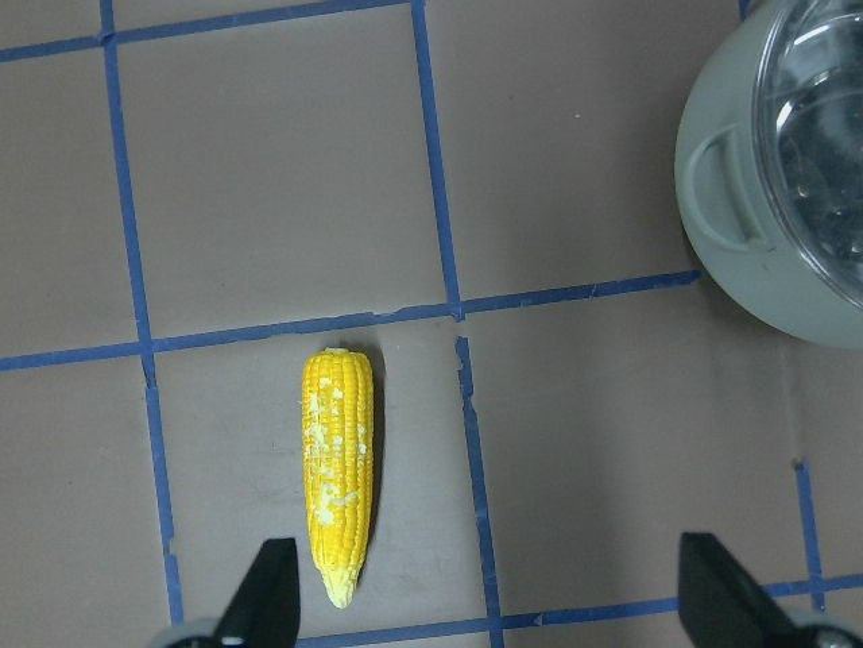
offset from gripper axis to the lid - 9 inches right / 8 inches up.
forward gap from the fingertips along the approach axis to the lid - 11 inches.
fingertip-to-corn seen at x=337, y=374 distance - 11 inches.
